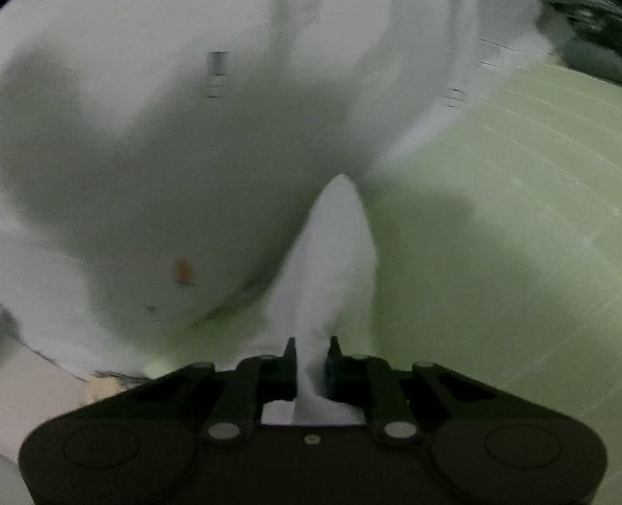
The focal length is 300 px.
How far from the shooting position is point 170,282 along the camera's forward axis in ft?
1.374

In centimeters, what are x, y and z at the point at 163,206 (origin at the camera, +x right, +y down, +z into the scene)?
(-17.6, -5.7, 32.8)

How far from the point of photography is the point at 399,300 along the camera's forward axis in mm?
250

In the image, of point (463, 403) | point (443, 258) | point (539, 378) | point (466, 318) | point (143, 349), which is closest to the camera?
point (463, 403)

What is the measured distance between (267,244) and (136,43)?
0.304 metres

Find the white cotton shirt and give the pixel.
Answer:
(333, 264)

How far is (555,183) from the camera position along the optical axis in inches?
7.19

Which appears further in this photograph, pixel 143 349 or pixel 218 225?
pixel 143 349

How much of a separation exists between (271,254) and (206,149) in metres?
0.180

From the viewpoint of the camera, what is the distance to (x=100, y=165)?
273mm

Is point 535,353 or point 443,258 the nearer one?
point 535,353

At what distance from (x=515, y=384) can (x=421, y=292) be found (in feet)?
0.374

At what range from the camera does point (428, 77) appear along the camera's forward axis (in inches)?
11.20

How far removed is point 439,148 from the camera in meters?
0.327

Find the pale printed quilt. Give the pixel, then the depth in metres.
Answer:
[155,159], 0.289 metres

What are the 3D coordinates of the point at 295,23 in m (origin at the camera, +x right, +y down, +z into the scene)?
(-0.015, -0.222, 0.230)

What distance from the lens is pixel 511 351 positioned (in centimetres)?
14.9

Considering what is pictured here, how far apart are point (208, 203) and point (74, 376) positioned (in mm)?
833

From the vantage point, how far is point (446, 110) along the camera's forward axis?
1.043 ft
